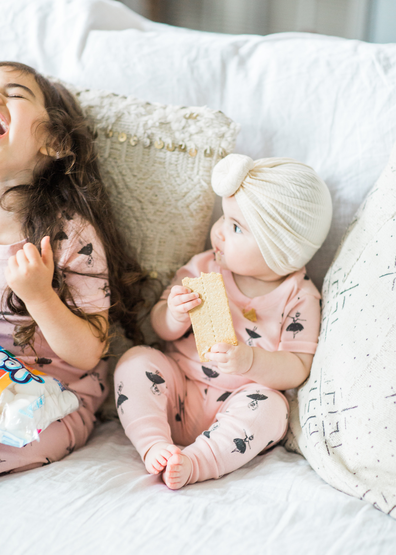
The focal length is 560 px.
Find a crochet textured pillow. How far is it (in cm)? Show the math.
Pixel: (158, 171)
Edges: (138, 100), (183, 263)
Size in the image = √((183 − 138)² + (263 − 100)²) = 169 px
Physical size ≈ 27.8 cm
Distance = focal length × physical size / size in the image = 560 × 27.8 / 169 = 92.1 cm
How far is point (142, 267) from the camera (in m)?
0.959
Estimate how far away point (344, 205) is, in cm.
92.0
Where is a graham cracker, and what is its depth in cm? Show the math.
Pixel: (211, 313)
Edges: (206, 274), (207, 360)
Size in the image = √((207 − 206)² + (360 − 274)²) = 86 px
Physical size ≈ 12.1 cm
Distance = focal length × physical size / size in the image = 560 × 12.1 / 86 = 78.8 cm
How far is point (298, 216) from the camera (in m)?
0.813
